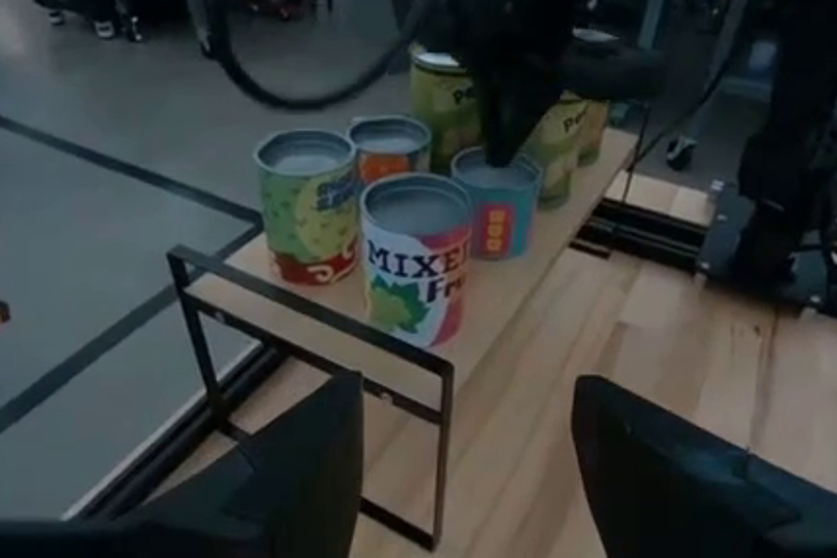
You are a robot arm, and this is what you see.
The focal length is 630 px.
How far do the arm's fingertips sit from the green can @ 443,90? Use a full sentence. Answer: The distance separating the green can @ 443,90 from the fingertips is 16.7 inches.
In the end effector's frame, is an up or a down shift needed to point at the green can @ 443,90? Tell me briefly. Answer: You'd move up.
